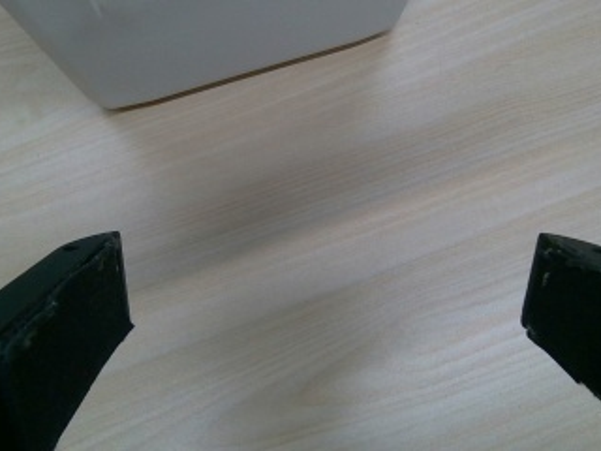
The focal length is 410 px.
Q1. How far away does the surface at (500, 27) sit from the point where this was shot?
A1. ~213 millimeters

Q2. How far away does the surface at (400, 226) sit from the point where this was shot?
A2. ~186 millimeters

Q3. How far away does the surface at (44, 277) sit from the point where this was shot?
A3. ~70 millimeters

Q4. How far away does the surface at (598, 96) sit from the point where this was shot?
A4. ~207 millimeters

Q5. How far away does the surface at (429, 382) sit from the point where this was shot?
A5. ~172 millimeters

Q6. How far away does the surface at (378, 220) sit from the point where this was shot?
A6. ~186 millimeters

